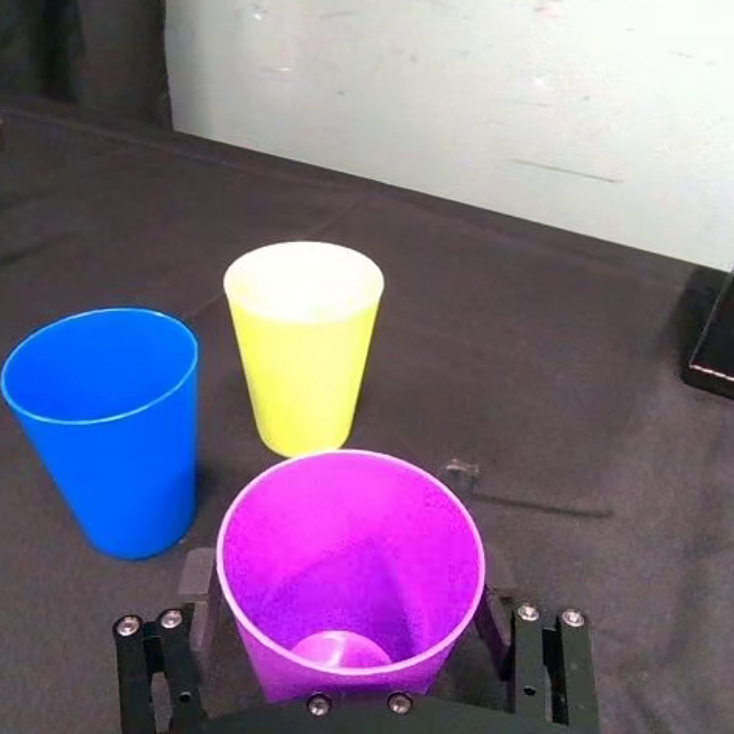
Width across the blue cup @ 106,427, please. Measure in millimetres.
Something like 56 mm.

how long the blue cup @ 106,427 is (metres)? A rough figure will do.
Approximately 0.09 m.

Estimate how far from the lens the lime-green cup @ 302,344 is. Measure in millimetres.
228 mm.

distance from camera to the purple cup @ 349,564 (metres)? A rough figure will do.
It's 0.18 m away.

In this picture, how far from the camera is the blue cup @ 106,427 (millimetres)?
I'd estimate 182 mm.

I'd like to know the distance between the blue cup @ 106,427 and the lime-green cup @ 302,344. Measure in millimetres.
78 mm

